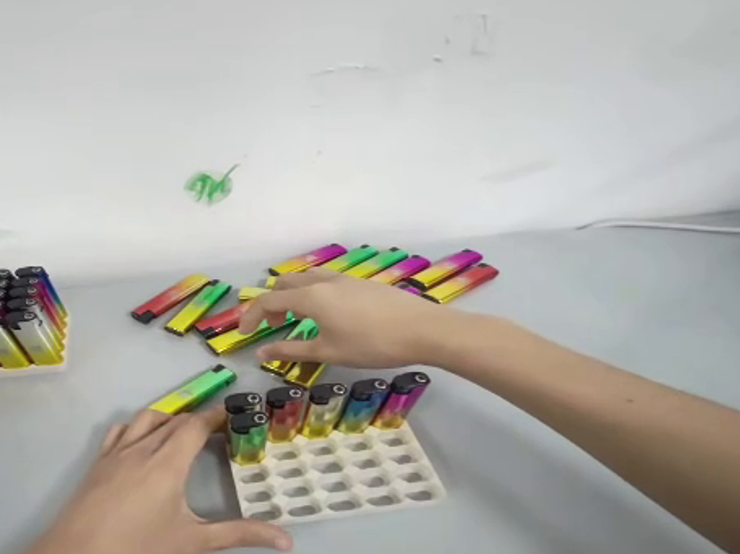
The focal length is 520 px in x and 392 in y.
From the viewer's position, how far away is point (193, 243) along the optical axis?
435 millimetres

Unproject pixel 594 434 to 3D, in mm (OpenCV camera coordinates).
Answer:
(97, 97, 271)

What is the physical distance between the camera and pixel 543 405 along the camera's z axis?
27.8cm

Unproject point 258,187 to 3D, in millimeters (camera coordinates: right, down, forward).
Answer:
(-91, -97, 425)

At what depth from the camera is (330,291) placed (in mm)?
323

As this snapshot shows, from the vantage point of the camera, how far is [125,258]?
40.9 centimetres

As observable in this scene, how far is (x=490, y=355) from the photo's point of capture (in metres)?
0.288

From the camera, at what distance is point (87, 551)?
0.201 m

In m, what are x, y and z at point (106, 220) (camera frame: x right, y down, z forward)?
(-0.213, -0.065, 0.391)

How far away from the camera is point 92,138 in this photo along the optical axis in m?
0.358

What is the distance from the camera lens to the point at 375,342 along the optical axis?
1.000 feet

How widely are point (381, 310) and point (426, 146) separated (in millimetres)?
217

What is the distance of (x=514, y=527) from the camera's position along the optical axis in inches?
12.11
